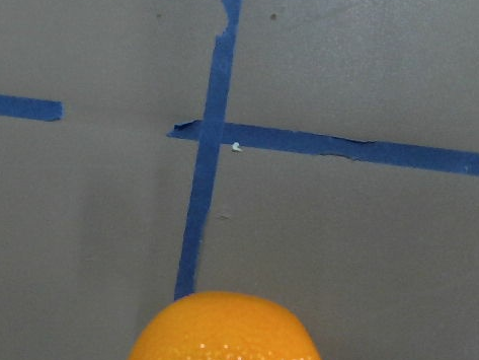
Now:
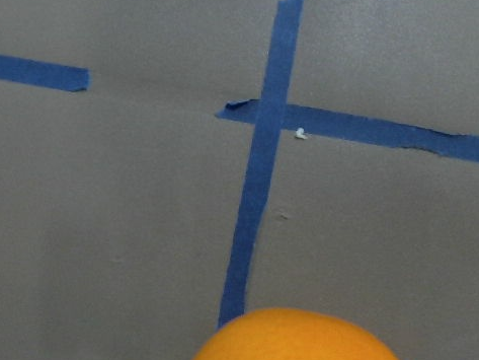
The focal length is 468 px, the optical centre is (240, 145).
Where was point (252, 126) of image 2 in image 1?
[196, 142]
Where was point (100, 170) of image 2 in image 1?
[74, 185]
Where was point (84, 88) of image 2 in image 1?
[59, 118]
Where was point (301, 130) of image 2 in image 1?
[236, 144]
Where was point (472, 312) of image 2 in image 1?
[383, 291]
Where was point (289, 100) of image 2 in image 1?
[226, 120]
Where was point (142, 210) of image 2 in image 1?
[108, 216]
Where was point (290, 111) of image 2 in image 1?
[227, 128]
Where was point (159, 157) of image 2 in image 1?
[121, 172]
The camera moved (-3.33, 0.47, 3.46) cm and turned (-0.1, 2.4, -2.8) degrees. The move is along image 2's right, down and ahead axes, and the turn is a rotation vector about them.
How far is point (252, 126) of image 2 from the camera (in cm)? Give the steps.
Match in image 1: (196, 142)
Lens distortion: small
With the camera's turn undone = (196, 142) rotated by (0.1, -2.4, 2.8) degrees = (176, 139)
Parallax in x = 176 - 252 = -76 px
Pixels from centre = 176 - 240 = -64 px
Depth = (focal length * move right - pixels from centre * move ahead) / parallax = (468 * (-3.33) - (-64) * 3.46) / (-76) = (-1558.44 - (-221.44)) / (-76) = -1337 / (-76) = 17.6 cm
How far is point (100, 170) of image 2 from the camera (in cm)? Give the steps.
Match in image 1: (74, 185)
Lens distortion: small
With the camera's turn undone = (74, 185) rotated by (0.1, -2.4, 2.8) degrees = (50, 176)
Parallax in x = 50 - 100 = -50 px
Pixels from centre = 50 - 240 = -190 px
Depth = (focal length * move right - pixels from centre * move ahead) / parallax = (468 * (-3.33) - (-190) * 3.46) / (-50) = (-1558.44 - (-657.4)) / (-50) = -901.04 / (-50) = 18.0 cm
